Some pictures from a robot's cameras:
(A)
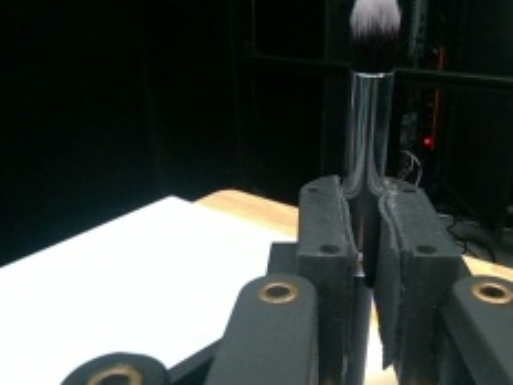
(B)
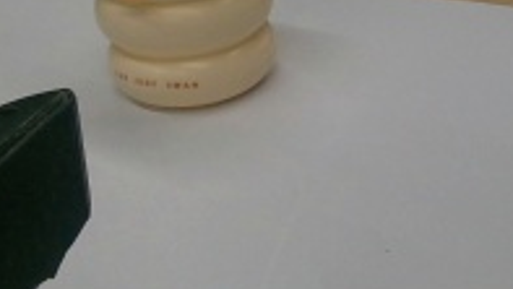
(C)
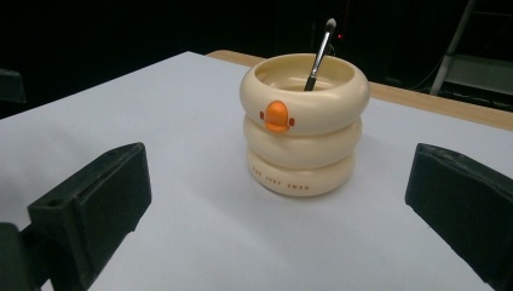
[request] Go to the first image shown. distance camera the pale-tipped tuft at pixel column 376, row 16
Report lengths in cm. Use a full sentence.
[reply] The photo places the pale-tipped tuft at pixel column 376, row 16 at a depth of 8.3 cm.
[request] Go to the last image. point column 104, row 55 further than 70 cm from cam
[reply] yes
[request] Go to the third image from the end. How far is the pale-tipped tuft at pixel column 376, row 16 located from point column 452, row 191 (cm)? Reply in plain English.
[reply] Straight-line distance, the pale-tipped tuft at pixel column 376, row 16 to point column 452, row 191: 194.7 cm.
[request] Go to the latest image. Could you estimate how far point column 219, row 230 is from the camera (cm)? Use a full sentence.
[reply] The depth of point column 219, row 230 is 21.0 cm.
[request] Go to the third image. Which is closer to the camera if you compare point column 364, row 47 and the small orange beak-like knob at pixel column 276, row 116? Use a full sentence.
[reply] In the depth comparison of point column 364, row 47 and the small orange beak-like knob at pixel column 276, row 116, the closer one is the small orange beak-like knob at pixel column 276, row 116.
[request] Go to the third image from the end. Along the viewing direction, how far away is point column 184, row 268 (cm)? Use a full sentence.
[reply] Relative to the camera, point column 184, row 268 sits at a depth of 48.9 cm.
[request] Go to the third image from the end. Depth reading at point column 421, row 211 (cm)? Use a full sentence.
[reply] From where the picture was taken, point column 421, row 211 is about 9.1 cm away.
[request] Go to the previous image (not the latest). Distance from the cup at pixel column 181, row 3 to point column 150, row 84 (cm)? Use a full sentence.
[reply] A string stretched from point column 150, row 84 to the cup at pixel column 181, row 3 would measure 5.0 cm.
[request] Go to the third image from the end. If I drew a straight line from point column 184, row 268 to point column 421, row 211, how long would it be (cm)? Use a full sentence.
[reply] Between point column 184, row 268 and point column 421, row 211, the distance is 41.8 cm.
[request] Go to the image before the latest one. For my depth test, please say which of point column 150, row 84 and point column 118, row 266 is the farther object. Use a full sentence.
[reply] Given point column 150, row 84 and point column 118, row 266, the farther one from the lens is point column 150, row 84.
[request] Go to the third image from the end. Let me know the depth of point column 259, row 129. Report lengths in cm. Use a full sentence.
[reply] The distance from the camera to point column 259, row 129 is 161.9 cm.
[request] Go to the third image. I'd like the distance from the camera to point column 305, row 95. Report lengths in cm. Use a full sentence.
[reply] Seen from the camera, point column 305, row 95 lies at a depth of 17.6 cm.
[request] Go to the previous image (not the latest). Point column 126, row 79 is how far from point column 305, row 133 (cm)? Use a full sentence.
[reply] From point column 305, row 133 to point column 126, row 79 it is 10.6 cm.
